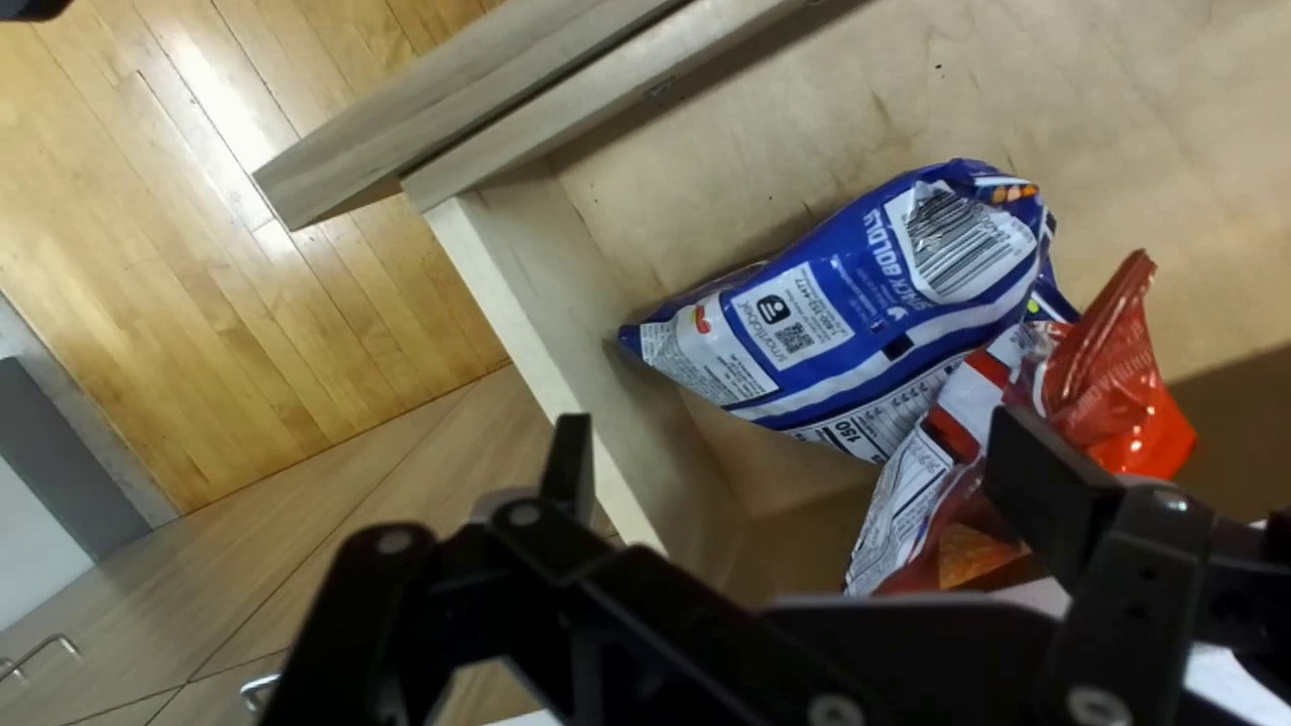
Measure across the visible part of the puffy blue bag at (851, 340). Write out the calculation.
Real size: about 12.0 cm
Edges: (724, 409), (1052, 232)
Size in pixels = sqrt((1052 - 724)^2 + (409 - 232)^2) = 373 px
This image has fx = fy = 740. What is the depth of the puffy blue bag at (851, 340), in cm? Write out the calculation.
Depth = focal length * real size / size in pixels = 740 * 12.0 / 373 = 23.8 cm
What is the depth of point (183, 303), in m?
1.233
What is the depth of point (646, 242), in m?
0.308
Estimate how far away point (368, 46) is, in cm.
101.2
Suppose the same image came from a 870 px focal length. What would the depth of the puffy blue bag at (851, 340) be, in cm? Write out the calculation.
Depth = focal length * real size / size in pixels = 870 * 12.0 / 373 = 28.0 cm
